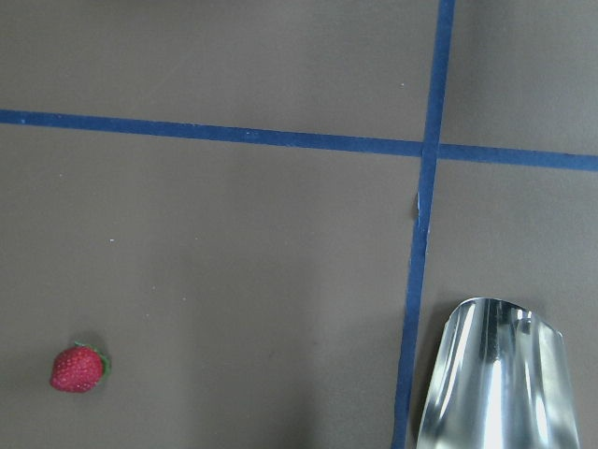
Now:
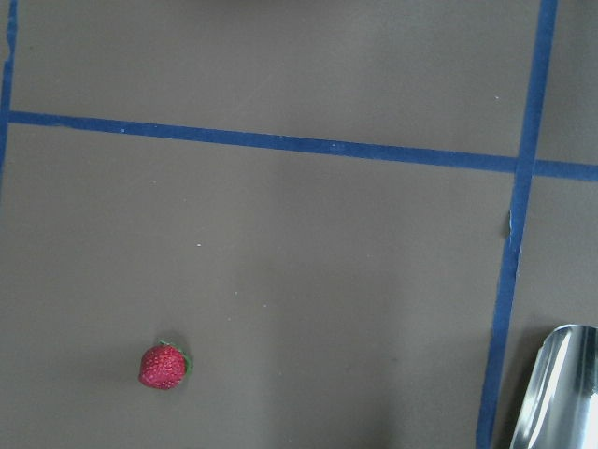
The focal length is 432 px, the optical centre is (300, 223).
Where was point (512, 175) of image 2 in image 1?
[419, 159]
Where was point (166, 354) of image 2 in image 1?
[80, 356]
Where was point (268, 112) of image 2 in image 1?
[179, 100]
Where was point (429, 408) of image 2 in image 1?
[350, 387]
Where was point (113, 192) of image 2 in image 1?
[15, 187]
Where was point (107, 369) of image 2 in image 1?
[19, 375]
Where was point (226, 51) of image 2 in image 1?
[132, 36]
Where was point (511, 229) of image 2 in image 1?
[419, 210]
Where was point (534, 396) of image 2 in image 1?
[444, 366]
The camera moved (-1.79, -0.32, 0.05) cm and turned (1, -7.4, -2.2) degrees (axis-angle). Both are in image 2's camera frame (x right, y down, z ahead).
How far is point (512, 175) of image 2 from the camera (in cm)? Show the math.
In image 1: (419, 159)
Lens distortion: small
With the camera's turn undone = (419, 159) rotated by (-1, 7.4, 2.2) degrees = (484, 170)
Parallax in x = 484 - 512 = -28 px
Pixels from centre = 484 - 300 = 184 px
Depth = (focal length * move right - pixels from centre * move ahead) / parallax = (432 * (-1.79) - 184 * 0.05) / (-28) = (-773.28 - 9.2) / (-28) = -782.48 / (-28) = 27.9 cm
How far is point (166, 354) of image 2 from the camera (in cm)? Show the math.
In image 1: (80, 356)
Lens distortion: small
With the camera's turn undone = (80, 356) rotated by (-1, 7.4, 2.2) degrees = (141, 350)
Parallax in x = 141 - 166 = -25 px
Pixels from centre = 141 - 300 = -159 px
Depth = (focal length * move right - pixels from centre * move ahead) / parallax = (432 * (-1.79) - (-159) * 0.05) / (-25) = (-773.28 - (-7.95)) / (-25) = -765.33 / (-25) = 30.6 cm
